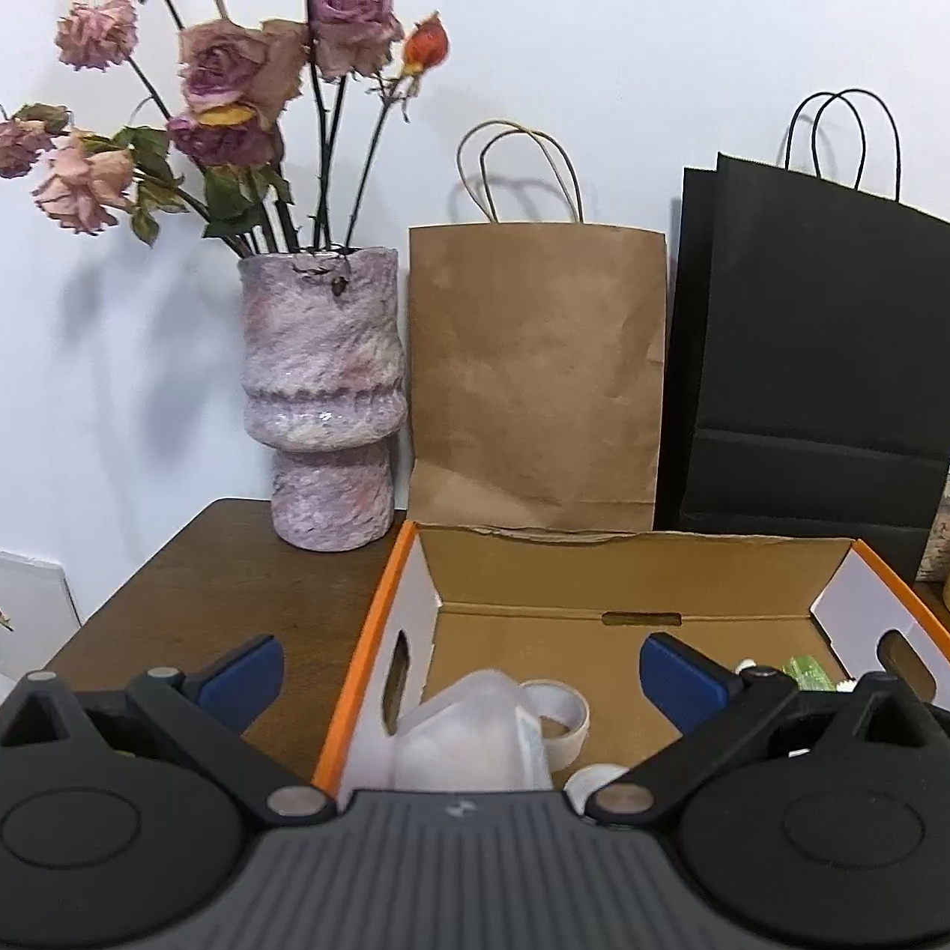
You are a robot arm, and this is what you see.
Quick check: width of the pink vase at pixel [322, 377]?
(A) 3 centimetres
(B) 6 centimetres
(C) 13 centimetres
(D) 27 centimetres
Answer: (C)
